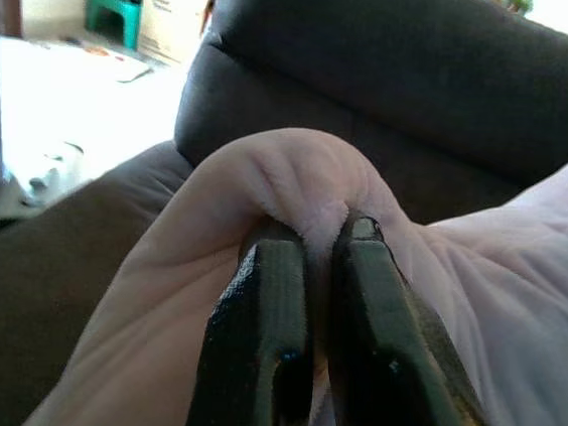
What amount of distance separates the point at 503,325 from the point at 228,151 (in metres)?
0.106

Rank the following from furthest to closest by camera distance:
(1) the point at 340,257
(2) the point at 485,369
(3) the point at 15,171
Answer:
(3) the point at 15,171 > (2) the point at 485,369 > (1) the point at 340,257

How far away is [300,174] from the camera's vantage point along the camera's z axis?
0.298 ft

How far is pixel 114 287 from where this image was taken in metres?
0.114

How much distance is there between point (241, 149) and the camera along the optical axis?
9.9 cm

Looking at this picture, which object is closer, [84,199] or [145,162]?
[84,199]

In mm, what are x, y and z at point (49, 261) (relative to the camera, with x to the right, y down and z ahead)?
(-228, 47, 394)

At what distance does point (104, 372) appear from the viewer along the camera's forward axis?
0.327 feet

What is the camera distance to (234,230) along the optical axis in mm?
102

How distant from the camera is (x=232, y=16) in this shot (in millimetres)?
578

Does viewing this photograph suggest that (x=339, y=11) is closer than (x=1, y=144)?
Yes

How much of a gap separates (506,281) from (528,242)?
4.2 centimetres

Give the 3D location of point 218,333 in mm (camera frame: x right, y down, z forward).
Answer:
(-10, 19, 63)

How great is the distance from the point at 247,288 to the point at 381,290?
0.022m

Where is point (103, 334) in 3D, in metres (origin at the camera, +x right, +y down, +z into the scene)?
(-0.048, 0.032, 0.107)

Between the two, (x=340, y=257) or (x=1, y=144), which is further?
(x=1, y=144)

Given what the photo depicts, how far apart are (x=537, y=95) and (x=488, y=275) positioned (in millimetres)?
485

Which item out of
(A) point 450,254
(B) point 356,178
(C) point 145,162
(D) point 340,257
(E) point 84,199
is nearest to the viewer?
(D) point 340,257

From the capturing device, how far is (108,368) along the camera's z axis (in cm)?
10.0

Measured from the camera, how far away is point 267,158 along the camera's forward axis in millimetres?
94

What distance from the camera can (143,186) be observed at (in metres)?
0.551

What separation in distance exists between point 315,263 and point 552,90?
589mm

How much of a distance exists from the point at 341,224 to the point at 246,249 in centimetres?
2.1
